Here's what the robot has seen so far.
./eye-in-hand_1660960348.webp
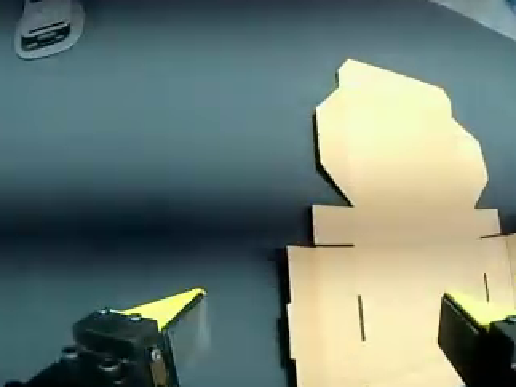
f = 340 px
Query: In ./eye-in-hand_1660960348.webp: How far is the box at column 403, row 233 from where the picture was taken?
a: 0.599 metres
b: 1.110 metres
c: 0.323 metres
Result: c
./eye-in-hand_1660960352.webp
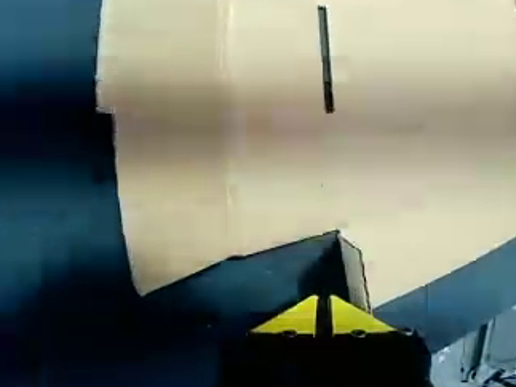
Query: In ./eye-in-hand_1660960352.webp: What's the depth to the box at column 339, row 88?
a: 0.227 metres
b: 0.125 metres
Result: b
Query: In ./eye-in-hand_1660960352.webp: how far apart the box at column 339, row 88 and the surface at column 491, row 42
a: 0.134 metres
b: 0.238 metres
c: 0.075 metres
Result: a
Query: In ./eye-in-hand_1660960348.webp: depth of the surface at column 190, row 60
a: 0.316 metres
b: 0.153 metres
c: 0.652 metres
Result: a
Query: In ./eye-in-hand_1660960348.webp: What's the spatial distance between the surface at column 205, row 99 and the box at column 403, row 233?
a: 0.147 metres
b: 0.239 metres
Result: b
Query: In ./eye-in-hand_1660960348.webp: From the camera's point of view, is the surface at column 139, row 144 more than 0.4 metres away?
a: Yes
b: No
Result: b
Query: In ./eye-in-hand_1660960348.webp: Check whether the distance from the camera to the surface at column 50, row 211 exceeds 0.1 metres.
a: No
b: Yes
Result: b
